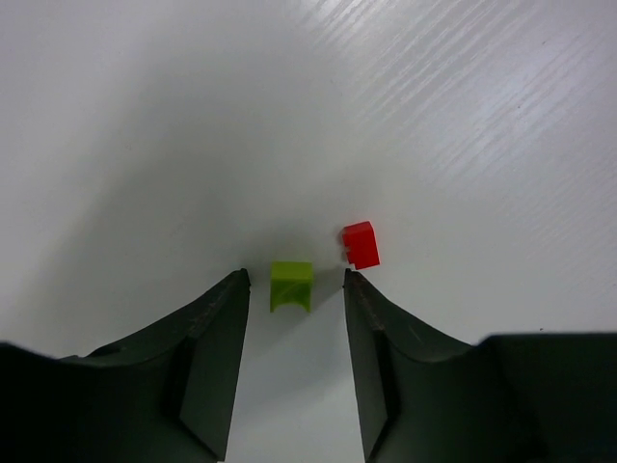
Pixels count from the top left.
What's the distance from my viewpoint to the tiny red lego at 359,236, in inches? Just the number.
5.6
How far from the camera would you say the yellow-green brick at 292,279 is, in inches? Just the number.
5.7
How much length does the tiny red lego at 359,236 have, in inches? Just the number.
0.7
Let's figure out how wide the tiny red lego at 359,236 is. Give it in inches. Just the number.
0.4
